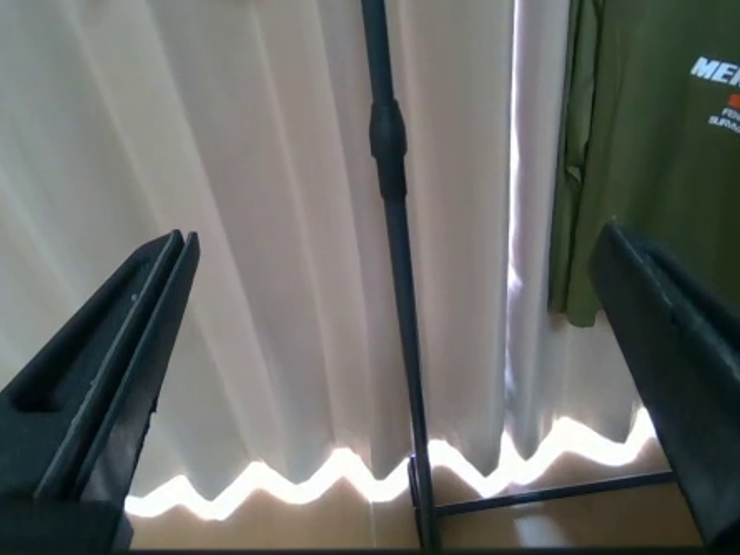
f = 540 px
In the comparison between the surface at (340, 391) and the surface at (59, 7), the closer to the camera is the surface at (59, 7).
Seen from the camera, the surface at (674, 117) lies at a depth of 0.594 m.
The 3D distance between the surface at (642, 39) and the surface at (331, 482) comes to 0.969 m.
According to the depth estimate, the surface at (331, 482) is 1.140 m from the camera.
